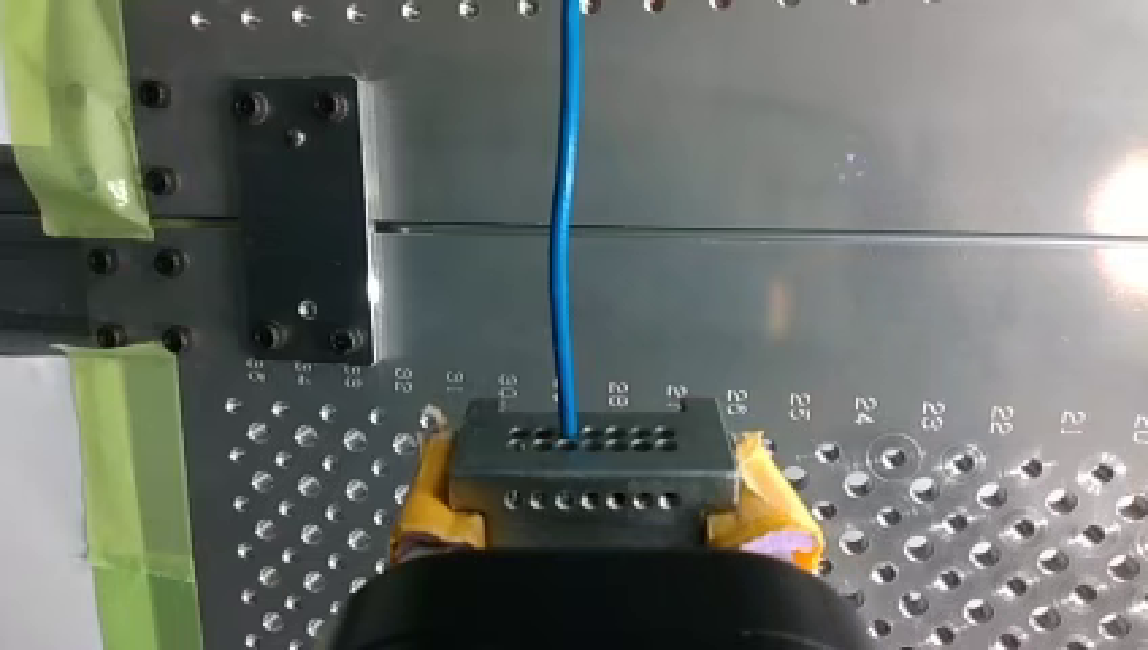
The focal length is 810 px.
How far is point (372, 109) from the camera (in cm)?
27.9
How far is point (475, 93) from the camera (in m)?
0.269
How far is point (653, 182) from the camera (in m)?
0.262
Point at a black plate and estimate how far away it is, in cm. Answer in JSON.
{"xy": [304, 215], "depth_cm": 28.8}
